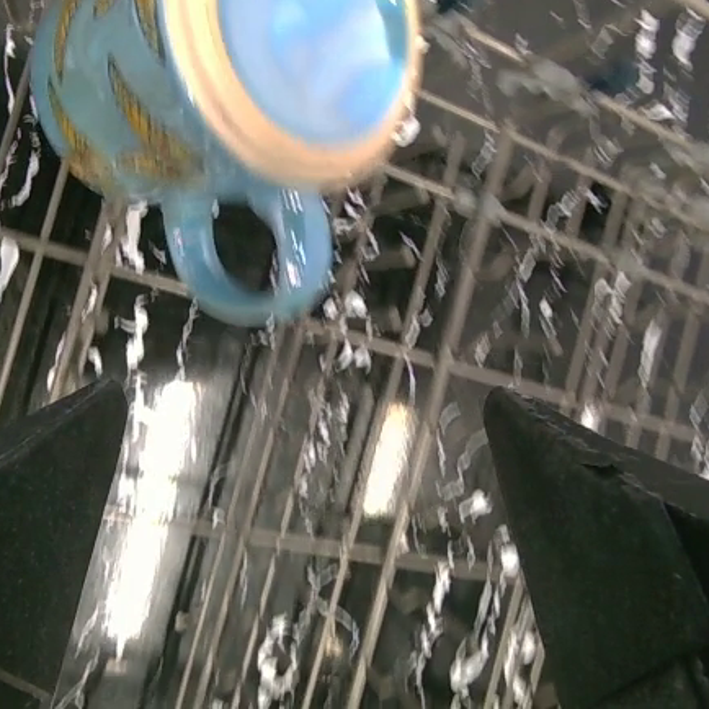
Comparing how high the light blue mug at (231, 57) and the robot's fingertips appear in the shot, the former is higher.
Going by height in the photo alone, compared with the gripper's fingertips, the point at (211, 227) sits higher.
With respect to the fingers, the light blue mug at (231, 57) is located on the left.
